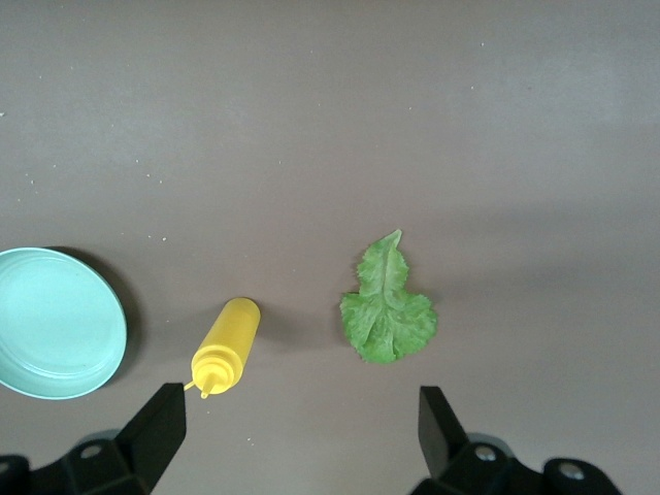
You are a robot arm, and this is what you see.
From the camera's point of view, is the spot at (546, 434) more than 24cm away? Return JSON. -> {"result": true}
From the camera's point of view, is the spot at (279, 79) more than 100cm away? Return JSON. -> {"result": false}
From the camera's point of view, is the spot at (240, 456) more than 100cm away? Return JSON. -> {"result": false}
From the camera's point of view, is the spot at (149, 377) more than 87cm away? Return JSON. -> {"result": false}
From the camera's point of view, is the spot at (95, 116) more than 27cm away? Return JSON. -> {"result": true}
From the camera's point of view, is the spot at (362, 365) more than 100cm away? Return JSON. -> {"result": false}
